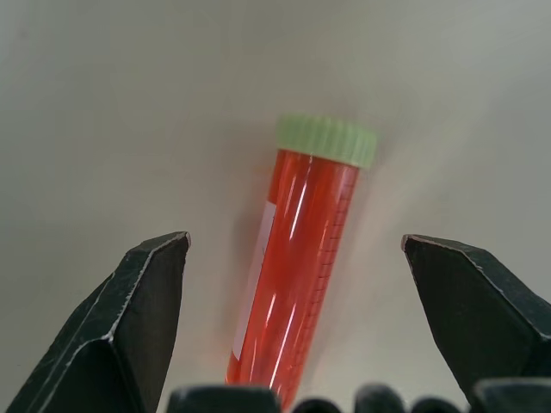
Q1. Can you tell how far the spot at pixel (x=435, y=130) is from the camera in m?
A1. I'd estimate 0.13 m.

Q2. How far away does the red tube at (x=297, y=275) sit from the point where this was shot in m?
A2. Roughly 0.12 m from the viewpoint.

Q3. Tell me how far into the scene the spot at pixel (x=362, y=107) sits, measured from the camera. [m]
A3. Its depth is about 0.13 m.

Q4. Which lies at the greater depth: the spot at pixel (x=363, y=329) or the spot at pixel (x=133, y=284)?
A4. That's the spot at pixel (x=363, y=329).

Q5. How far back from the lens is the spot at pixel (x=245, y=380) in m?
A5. 0.13 m.

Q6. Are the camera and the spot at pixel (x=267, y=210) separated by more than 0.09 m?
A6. Yes

